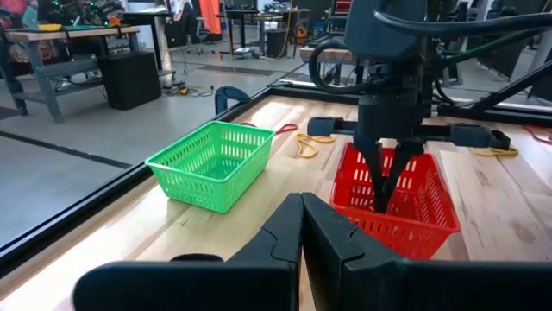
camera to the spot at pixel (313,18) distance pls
approximately 494 cm
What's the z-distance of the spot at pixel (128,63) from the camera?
approximately 318 cm
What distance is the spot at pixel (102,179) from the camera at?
approximately 197 cm
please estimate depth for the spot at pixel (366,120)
approximately 26 cm
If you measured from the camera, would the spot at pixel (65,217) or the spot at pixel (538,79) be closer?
the spot at pixel (65,217)
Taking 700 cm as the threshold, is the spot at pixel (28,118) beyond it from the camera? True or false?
false
